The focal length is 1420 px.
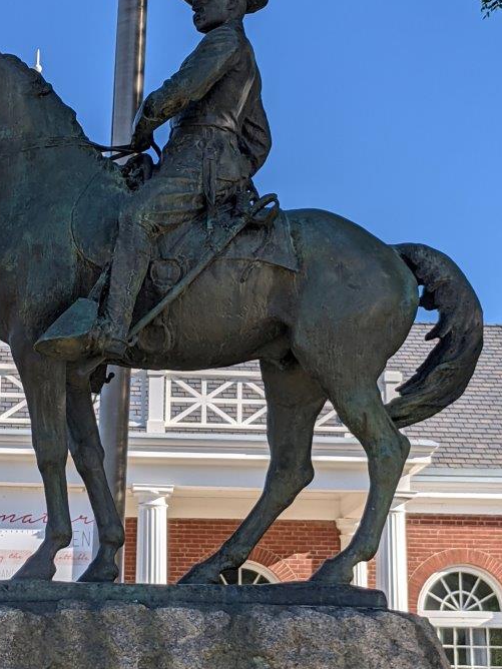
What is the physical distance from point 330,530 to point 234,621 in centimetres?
1785

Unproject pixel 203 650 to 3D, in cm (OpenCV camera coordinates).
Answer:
(-17, 111, 498)

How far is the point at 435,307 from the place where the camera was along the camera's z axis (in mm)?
5959

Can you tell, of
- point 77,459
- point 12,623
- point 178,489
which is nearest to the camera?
point 12,623

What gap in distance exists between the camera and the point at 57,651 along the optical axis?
4913 millimetres

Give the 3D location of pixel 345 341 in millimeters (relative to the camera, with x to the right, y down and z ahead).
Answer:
(370, 26, 5599)

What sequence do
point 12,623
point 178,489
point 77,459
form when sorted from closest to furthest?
point 12,623 < point 77,459 < point 178,489

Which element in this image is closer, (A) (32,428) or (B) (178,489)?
(A) (32,428)

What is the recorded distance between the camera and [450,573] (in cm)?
2301

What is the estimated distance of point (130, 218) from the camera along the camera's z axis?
546 cm

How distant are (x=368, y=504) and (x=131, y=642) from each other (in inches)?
47.4

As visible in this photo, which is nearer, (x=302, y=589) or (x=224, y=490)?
(x=302, y=589)

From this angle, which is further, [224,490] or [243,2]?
[224,490]

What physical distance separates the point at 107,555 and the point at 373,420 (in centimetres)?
118

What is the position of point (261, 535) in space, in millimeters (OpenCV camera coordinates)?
(42, 841, 5950)

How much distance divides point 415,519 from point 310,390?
17.4m

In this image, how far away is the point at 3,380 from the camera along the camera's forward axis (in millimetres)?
21357

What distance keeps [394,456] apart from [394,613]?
0.69 meters

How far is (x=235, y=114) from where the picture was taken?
589 centimetres

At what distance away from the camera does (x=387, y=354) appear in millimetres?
5758

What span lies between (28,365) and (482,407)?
20580 mm

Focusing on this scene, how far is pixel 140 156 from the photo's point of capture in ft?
19.6

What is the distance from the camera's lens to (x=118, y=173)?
5.87 metres
